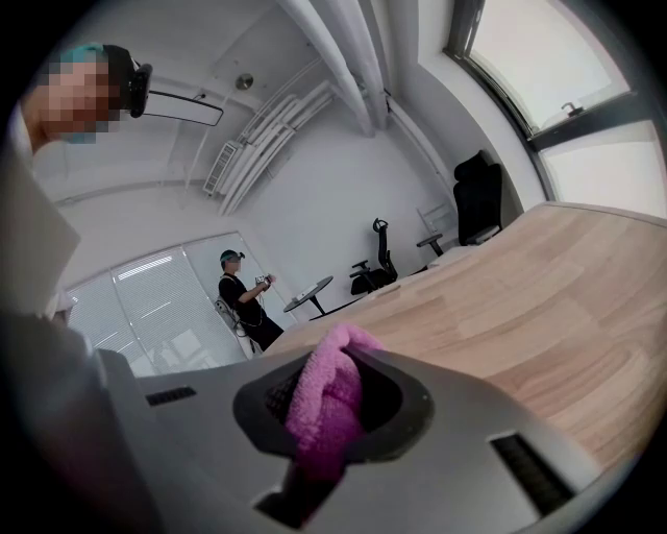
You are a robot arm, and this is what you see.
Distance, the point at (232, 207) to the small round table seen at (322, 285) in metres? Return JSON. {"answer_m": 2.18}
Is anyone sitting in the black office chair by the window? No, it's empty.
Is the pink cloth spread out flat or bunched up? The pink cloth is bunched up.
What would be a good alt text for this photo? A tilted fisheye view of a white room with a pink cloth by a wooden tabletop, office chairs, and people wearing headgear.
